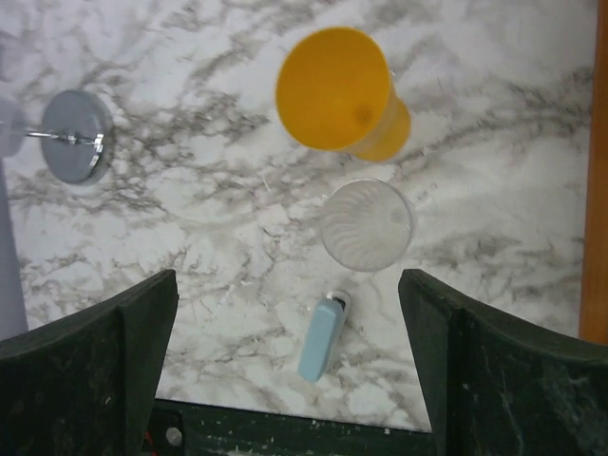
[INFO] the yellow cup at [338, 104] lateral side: right
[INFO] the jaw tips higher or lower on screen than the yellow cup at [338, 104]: lower
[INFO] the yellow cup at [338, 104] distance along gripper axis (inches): 7.9
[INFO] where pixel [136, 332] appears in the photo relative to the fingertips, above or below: below
